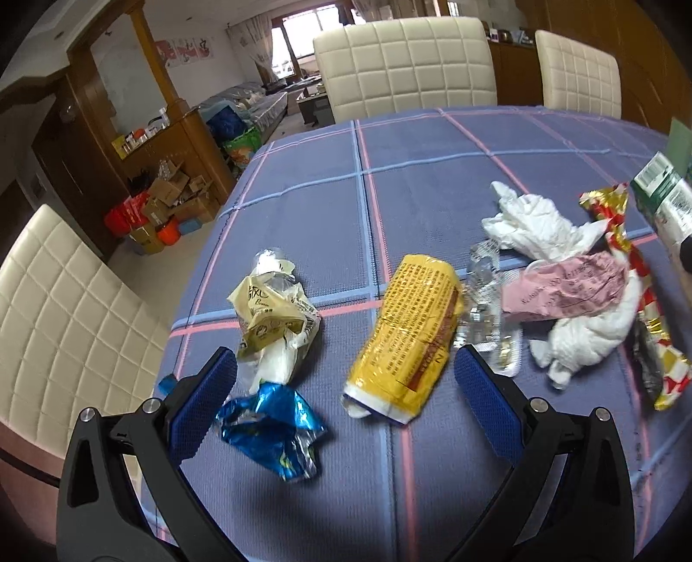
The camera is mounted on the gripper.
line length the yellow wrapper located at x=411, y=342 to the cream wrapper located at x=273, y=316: 0.073 meters
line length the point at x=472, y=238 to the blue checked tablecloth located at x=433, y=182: 0.084 meters
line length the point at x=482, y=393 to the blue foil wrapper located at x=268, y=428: 0.095 meters
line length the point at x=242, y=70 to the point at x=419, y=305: 5.988 meters
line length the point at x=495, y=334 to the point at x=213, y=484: 0.177 meters
